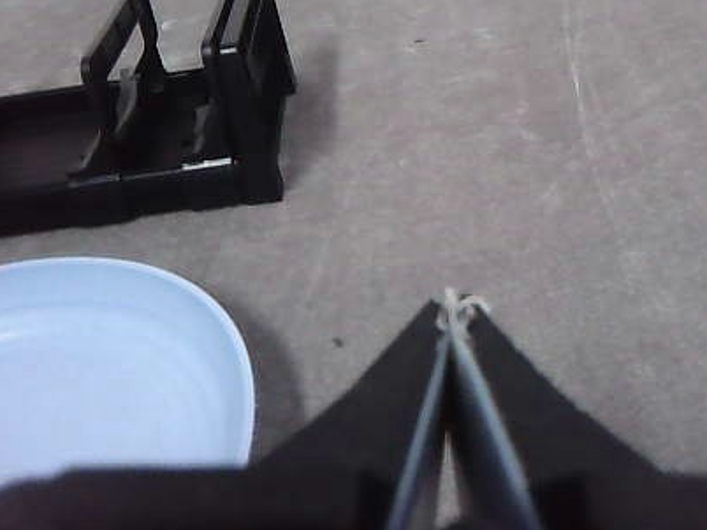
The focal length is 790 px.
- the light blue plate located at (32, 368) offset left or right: 15.8 centimeters to the left
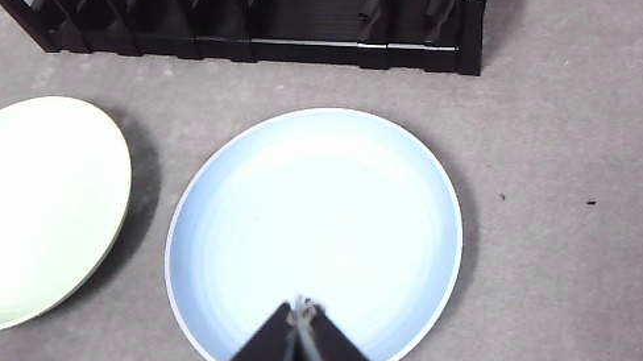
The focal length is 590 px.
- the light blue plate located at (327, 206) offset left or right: 1.6 centimeters to the right
